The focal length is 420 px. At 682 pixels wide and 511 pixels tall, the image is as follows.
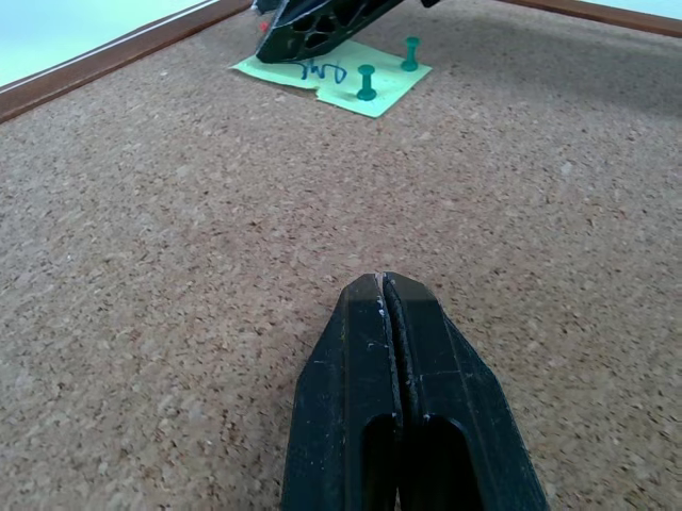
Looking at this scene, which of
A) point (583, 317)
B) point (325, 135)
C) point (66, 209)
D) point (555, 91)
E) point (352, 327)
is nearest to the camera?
point (352, 327)

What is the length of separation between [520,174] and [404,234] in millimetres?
49

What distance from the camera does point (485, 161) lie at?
14.2 cm

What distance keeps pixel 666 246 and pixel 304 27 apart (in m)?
0.156

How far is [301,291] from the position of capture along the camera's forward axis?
108 millimetres

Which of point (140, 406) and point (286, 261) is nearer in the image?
point (140, 406)

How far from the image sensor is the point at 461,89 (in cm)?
17.3

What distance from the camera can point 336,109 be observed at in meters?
0.163

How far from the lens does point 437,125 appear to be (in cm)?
15.6

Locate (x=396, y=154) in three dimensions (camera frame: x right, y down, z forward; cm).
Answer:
(1.9, -3.5, 14.4)

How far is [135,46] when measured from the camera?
0.196 metres

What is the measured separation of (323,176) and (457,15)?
0.157 metres

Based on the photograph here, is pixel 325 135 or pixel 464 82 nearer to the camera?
pixel 325 135

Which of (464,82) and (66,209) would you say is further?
(464,82)

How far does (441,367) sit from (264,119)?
12.3 cm

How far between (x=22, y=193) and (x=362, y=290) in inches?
4.60

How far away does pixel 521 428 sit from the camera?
0.086 m

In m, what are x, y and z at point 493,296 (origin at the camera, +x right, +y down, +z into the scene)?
(0.039, 0.010, 0.107)

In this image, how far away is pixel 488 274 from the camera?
4.38 inches

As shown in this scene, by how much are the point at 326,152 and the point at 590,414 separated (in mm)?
107

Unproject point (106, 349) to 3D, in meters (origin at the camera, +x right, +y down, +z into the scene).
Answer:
(-0.054, 0.022, 0.097)

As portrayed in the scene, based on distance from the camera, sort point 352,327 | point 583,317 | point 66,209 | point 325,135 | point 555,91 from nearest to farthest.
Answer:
point 352,327
point 583,317
point 66,209
point 325,135
point 555,91

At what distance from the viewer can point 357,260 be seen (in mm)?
114
